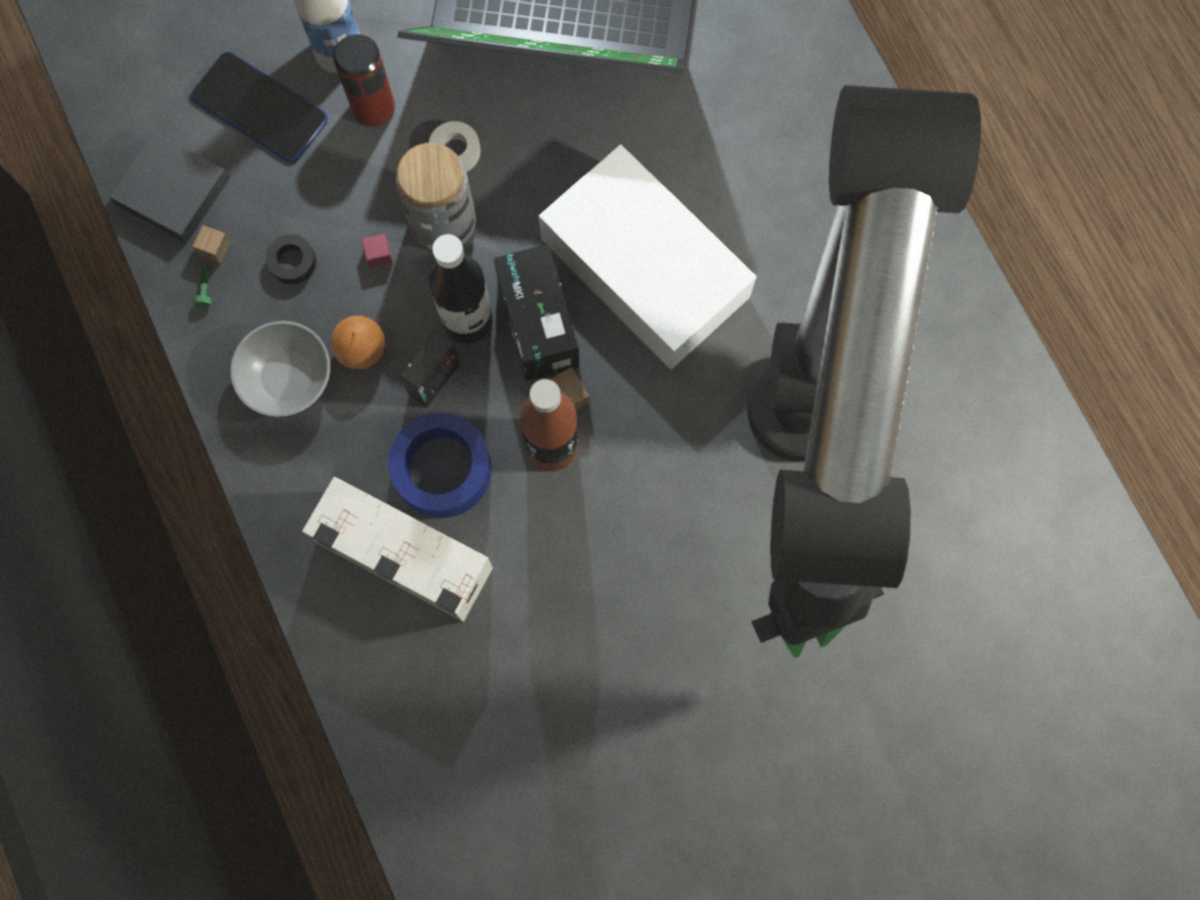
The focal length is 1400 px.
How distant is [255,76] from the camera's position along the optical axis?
1711 millimetres

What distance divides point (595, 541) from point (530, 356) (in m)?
0.223

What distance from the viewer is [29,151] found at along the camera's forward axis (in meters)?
2.355

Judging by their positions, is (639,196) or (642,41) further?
(642,41)

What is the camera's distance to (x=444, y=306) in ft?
4.993

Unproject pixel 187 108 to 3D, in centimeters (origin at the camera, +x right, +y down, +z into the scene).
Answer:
(-50.5, -41.8, 171.0)

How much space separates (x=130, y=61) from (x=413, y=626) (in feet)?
2.580

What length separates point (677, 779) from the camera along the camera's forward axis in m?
1.534

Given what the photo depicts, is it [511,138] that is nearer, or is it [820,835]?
[820,835]

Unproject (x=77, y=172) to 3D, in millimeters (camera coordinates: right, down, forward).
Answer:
(-877, -466, 2347)

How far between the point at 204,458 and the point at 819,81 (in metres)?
1.141

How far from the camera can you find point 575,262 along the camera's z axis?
5.330 feet

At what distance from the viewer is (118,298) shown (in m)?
2.298

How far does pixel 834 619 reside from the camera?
49.21 inches

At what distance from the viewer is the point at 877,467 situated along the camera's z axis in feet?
3.670

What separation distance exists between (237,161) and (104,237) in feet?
2.411

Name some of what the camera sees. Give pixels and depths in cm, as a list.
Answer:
- box [537, 312]: 157.2 cm
- bowl [280, 368]: 163.3 cm
